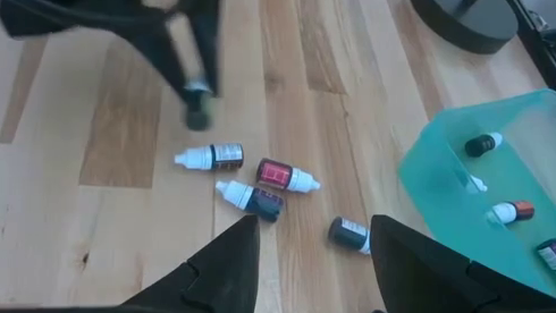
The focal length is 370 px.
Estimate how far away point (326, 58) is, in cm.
38.1
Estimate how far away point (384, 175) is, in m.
0.325
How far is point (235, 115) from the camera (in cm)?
30.8
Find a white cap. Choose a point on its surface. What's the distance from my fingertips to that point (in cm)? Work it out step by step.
Where the fingertips would meet: pixel (316, 228), depth: about 10.9 cm
White cap: pixel (235, 191), depth: about 25.6 cm
Ahead = object depth - fingertip depth = 25.6 - 10.9 = 14.7 cm
Right of the fingertips: about -4.2 cm
Down from the fingertips: about -0.1 cm
Distance = sqrt(ahead^2 + right^2 + down^2) = sqrt(14.7^2 + (-4.2)^2 + (-0.1)^2) = 15.3 cm
